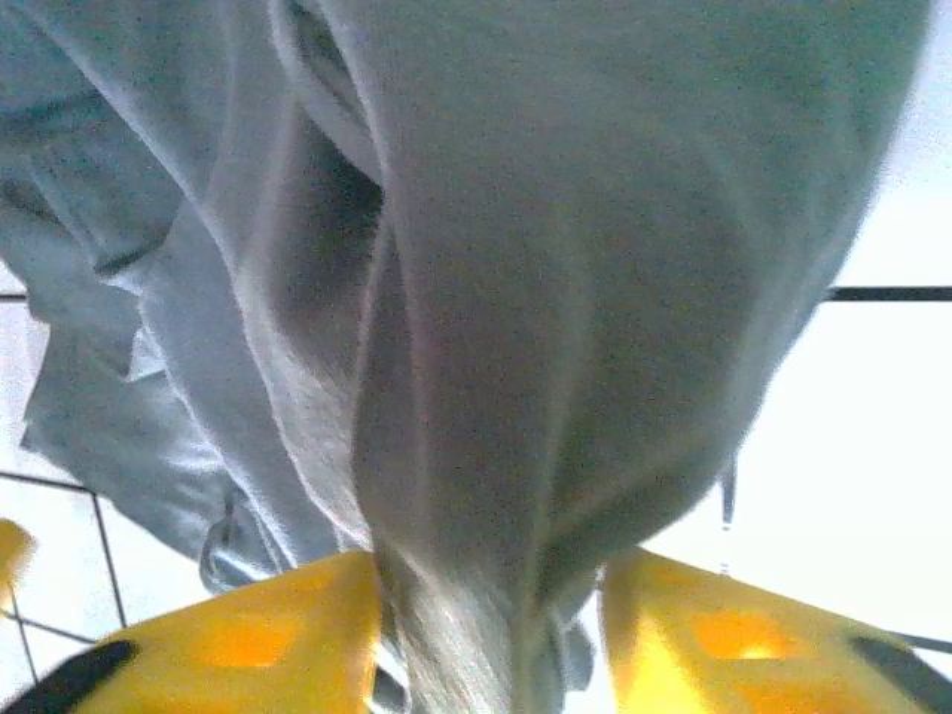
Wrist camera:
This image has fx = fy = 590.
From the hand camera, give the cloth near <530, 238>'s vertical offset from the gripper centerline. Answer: Measured in the wrist cam image, the cloth near <530, 238>'s vertical distance from the end effector's aim line is 0.051 m up.
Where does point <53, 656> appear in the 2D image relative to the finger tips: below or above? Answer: In the 2D image, point <53, 656> is below the finger tips.
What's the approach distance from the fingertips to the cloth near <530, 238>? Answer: Ignoring sideways offset, the cloth near <530, 238> is ahead of the fingertips along the gripper's axis by 0.015 m.
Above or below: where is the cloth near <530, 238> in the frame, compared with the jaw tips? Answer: In the frame, the cloth near <530, 238> is above the jaw tips.
